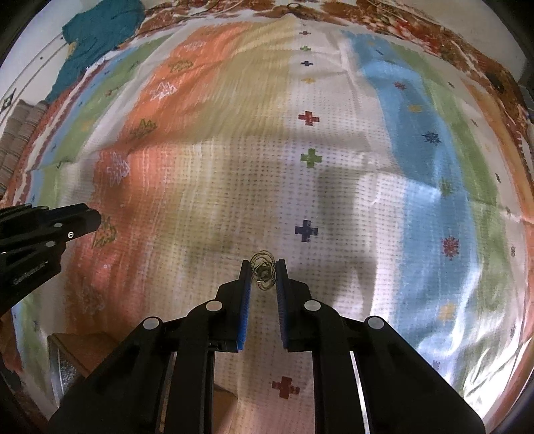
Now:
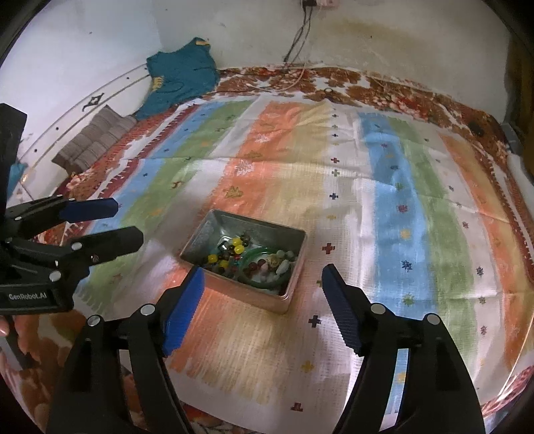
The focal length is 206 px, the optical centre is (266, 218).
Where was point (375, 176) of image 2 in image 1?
[403, 162]
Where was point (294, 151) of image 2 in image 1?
[217, 104]
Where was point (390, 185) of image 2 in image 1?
[432, 186]
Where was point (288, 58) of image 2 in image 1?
out of view
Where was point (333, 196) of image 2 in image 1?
[304, 231]
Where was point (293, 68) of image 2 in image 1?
out of view
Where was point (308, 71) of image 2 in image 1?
out of view
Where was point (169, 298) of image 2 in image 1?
on the gripper
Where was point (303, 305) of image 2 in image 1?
out of view
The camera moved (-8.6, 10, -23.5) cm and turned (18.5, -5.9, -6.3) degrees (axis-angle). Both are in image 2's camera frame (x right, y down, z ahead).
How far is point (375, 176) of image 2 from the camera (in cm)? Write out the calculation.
Match in image 1: (403, 162)
Lens distortion: too large to triangulate
Depth ≈ 38.5 cm
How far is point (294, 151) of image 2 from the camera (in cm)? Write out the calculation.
Match in image 1: (217, 104)
Lens distortion: too large to triangulate
Depth ≈ 45.7 cm
